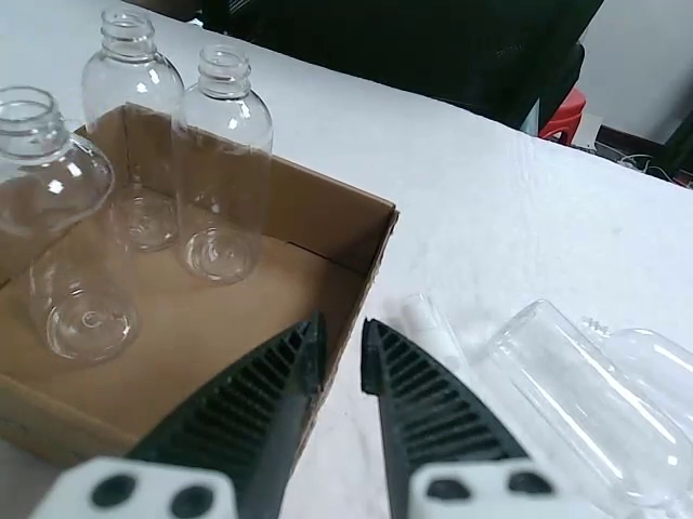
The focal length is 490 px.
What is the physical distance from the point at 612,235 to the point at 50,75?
1.384 feet

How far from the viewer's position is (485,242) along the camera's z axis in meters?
0.330

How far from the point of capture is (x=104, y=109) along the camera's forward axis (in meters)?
0.210

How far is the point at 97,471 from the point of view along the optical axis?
0.245ft

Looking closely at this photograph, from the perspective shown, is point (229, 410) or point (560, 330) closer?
point (229, 410)

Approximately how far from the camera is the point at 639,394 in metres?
0.268

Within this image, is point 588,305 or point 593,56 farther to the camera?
point 593,56

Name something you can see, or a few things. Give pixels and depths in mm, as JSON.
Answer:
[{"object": "loose bottles", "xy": [564, 367], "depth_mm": 268}]

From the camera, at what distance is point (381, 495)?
20.6 cm

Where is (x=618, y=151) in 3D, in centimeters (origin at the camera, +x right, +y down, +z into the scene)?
(119.6, -49.9, 225.8)

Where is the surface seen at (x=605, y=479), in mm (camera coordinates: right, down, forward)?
(116, 103, 229)

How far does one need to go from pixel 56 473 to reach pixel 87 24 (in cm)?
36.0

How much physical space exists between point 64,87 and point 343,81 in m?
0.217

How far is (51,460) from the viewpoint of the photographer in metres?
0.179

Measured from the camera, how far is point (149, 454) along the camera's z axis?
0.082 meters

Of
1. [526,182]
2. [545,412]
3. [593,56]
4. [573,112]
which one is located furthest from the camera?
[593,56]

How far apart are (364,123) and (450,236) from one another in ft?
0.430

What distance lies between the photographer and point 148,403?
210 mm
